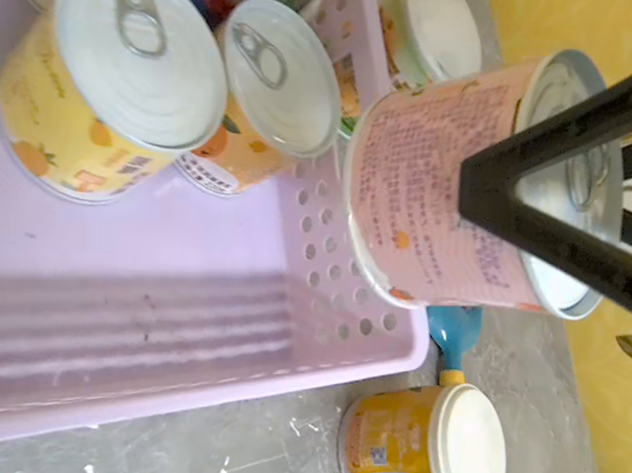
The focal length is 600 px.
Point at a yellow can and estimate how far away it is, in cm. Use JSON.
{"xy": [112, 92], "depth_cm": 22.3}
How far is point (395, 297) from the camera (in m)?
0.211
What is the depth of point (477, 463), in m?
0.325
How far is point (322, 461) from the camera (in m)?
0.348
